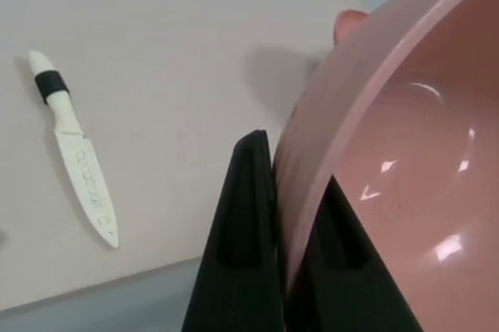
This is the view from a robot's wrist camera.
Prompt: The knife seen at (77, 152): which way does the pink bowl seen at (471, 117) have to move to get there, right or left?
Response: left

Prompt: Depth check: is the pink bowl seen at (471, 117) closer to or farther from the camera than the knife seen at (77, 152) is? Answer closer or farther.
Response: closer

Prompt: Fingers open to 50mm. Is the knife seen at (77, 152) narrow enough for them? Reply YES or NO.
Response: YES.

